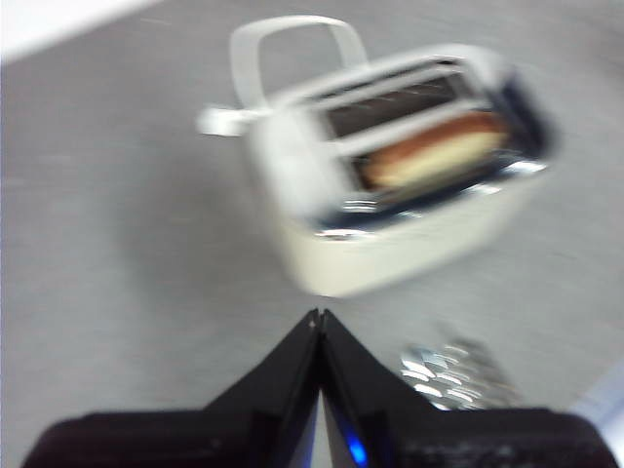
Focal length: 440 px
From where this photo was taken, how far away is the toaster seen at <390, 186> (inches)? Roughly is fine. About 14 inches from the camera.
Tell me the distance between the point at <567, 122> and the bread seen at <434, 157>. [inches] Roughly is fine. Straight line: 15 inches.
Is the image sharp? No, it's quite blurry.
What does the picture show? A robot gripper's view of a white toaster with a piece of bread in one slot, on a grey surface near a shiny metallic object.
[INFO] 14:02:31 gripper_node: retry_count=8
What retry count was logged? 8 retries
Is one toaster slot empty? Yes, one is empty.
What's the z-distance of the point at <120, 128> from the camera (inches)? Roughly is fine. 23 inches, roughly.
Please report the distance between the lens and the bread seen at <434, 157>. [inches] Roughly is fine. Somewhere near 14 inches.
